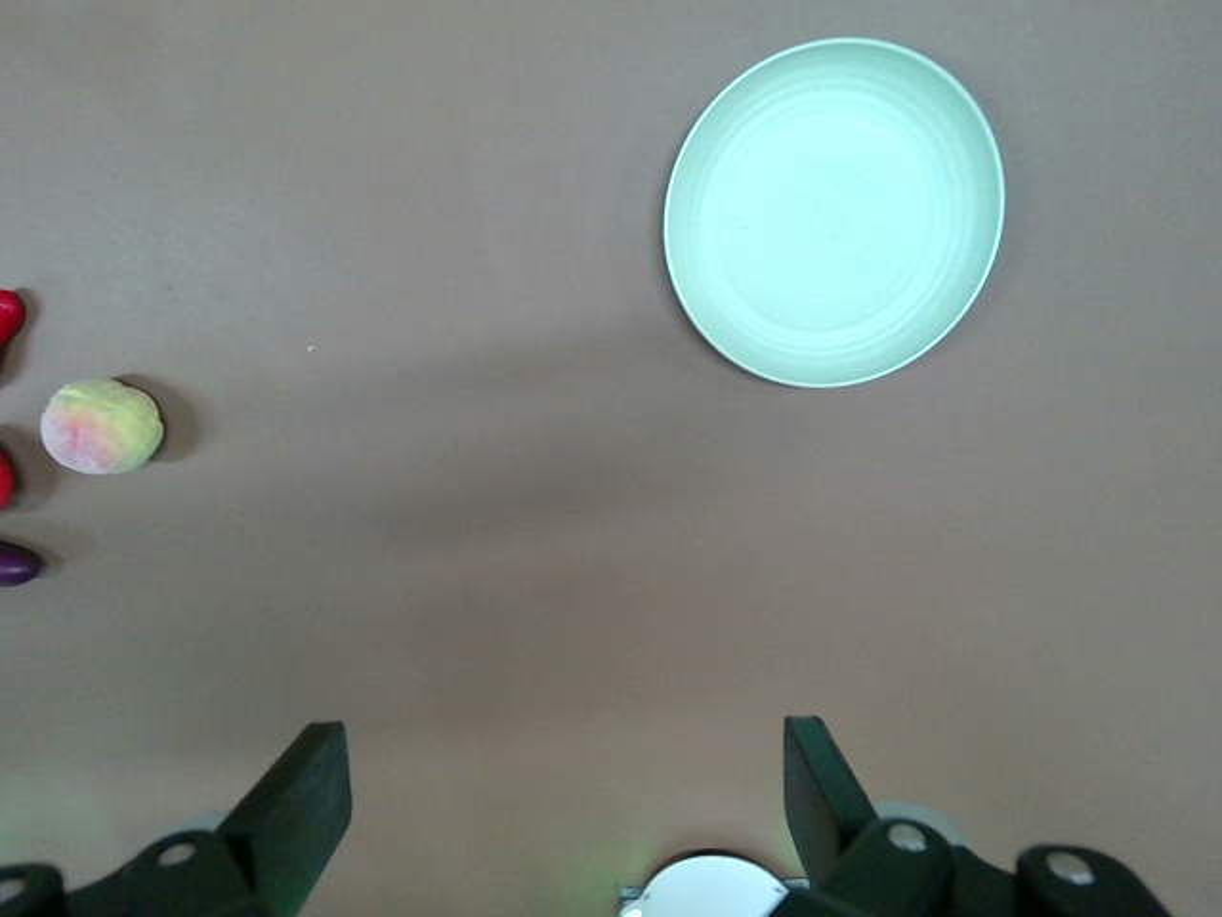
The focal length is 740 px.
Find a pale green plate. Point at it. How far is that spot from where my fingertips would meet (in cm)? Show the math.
Where the fingertips would meet: pixel (566, 730), depth ≈ 16.4 cm
Pale green plate: pixel (837, 190), depth ≈ 51.0 cm
Forward = object depth − fingertip depth = 51.0 − 16.4 = 34.6 cm
Right of the fingertips ≈ 16.4 cm
Down from the fingertips ≈ -24.8 cm
Straight-line distance = √(forward² + right² + down²) = √(34.6² + 16.4² + (-24.8)²) = 45.6 cm
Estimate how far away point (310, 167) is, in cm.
54.2
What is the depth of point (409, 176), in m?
0.538
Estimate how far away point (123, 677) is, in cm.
69.5
